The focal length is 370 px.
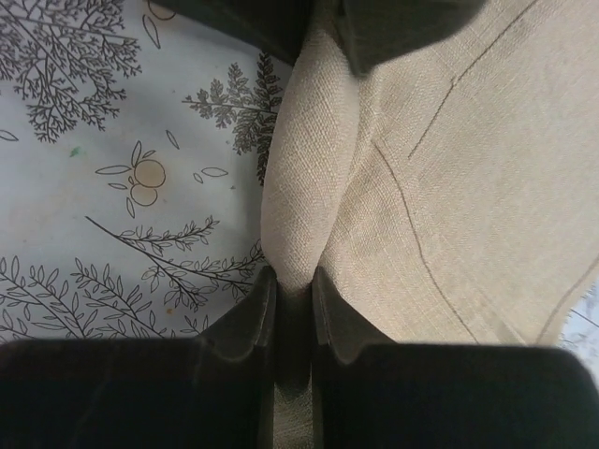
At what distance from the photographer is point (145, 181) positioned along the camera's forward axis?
0.126 metres

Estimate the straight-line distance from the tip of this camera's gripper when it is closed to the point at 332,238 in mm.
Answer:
21

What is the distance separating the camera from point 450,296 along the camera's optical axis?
0.626 ft

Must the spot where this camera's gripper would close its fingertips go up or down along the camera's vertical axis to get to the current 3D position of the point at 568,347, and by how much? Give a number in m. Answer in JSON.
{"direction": "down", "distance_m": 0.065}

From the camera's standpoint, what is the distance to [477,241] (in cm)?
18.8

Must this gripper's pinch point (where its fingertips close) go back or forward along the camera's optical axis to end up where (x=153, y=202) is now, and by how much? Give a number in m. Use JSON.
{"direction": "back", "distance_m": 0.020}

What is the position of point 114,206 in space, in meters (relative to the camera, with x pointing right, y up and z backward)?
(-0.063, 0.008, -0.125)

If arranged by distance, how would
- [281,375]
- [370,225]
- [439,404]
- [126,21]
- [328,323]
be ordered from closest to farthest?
[439,404], [328,323], [126,21], [281,375], [370,225]

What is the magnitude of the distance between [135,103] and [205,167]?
0.030 meters

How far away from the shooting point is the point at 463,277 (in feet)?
0.628

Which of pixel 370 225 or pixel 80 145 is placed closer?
pixel 80 145

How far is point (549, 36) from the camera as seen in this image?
0.168m

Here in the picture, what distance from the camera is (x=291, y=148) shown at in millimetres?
119

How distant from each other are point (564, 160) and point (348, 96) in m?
0.145

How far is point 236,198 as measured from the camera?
139mm

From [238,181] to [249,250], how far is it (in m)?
0.028

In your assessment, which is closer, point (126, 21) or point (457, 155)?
point (126, 21)

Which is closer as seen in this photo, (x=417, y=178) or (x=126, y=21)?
(x=126, y=21)

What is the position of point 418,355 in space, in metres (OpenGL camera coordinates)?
(0.011, -0.012, -0.034)

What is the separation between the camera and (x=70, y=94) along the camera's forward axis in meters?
0.111

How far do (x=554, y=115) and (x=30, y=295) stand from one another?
240mm

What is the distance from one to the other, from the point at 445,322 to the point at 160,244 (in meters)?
0.148

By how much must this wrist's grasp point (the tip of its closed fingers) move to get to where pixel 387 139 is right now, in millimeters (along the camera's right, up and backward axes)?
(38, 56, -3)

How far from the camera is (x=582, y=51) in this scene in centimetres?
17.6

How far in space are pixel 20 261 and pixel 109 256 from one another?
2.6 cm

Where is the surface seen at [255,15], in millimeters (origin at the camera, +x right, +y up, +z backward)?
(-11, 52, -88)

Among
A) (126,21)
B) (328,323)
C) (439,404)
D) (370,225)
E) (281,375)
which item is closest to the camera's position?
(439,404)
